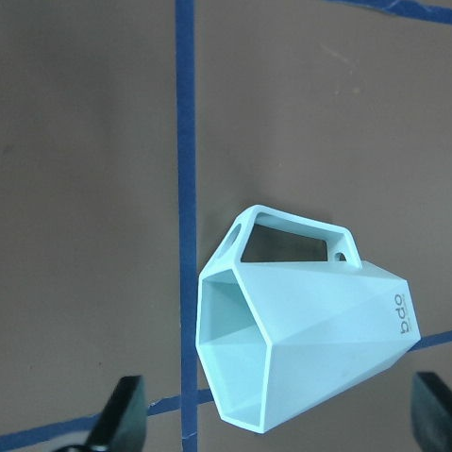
Prompt: What's the minimum gripper opening that fits around the cup @ (x=305, y=330)? Round it. Say it as you would aloud.
Response: eleven centimetres

Prompt: What's the range from the camera to the cup @ (x=305, y=330)? Round it. Say it as you would aloud.
Response: twenty centimetres

